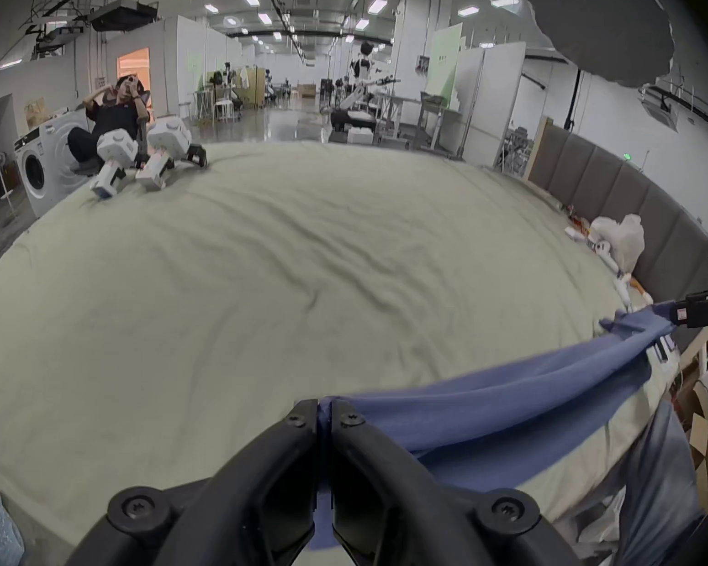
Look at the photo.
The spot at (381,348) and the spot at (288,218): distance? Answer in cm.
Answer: 28.7 cm
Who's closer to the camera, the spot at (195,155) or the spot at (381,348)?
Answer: the spot at (381,348)
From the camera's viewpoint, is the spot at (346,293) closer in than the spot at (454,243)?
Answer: yes
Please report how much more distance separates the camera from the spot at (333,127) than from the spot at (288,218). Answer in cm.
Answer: 313.8 cm
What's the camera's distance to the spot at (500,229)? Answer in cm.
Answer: 56.3 cm
